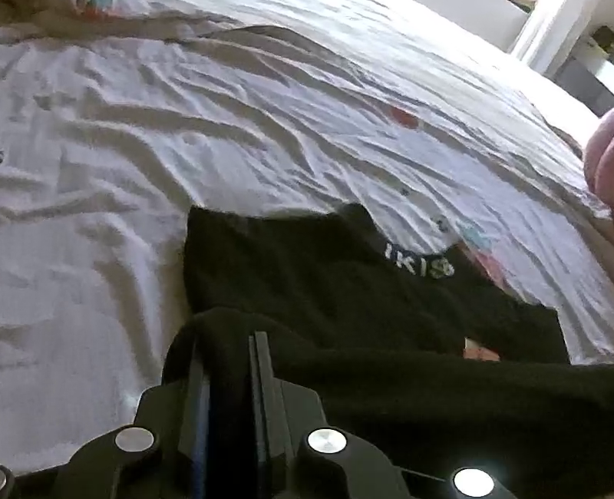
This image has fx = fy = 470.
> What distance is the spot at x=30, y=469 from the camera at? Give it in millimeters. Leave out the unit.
186
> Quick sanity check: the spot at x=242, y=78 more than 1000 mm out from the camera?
no
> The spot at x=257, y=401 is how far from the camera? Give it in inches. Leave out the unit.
3.6
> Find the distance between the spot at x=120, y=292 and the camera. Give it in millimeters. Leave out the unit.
289
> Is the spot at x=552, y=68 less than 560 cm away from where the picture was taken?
yes
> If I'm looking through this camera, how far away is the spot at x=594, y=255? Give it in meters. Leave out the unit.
0.695
